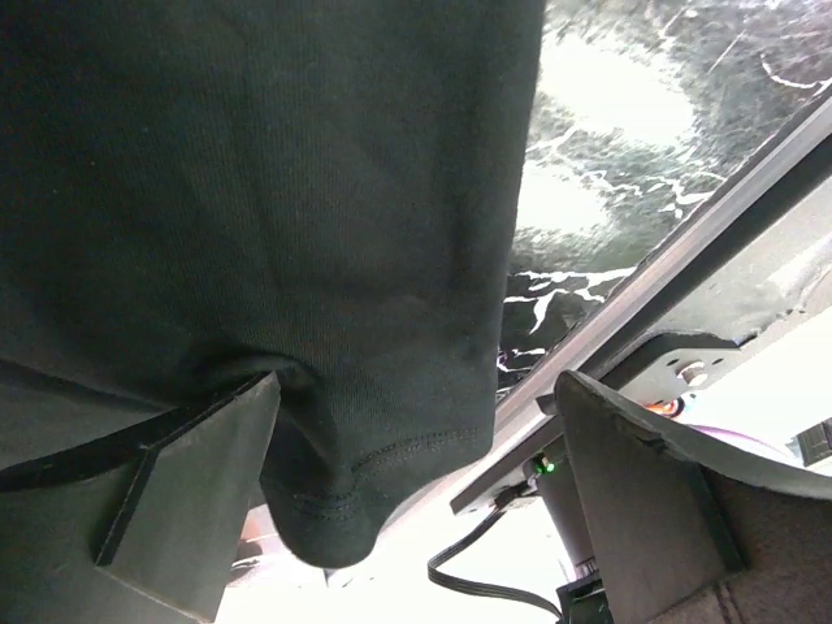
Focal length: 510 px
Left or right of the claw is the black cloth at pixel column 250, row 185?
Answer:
Left
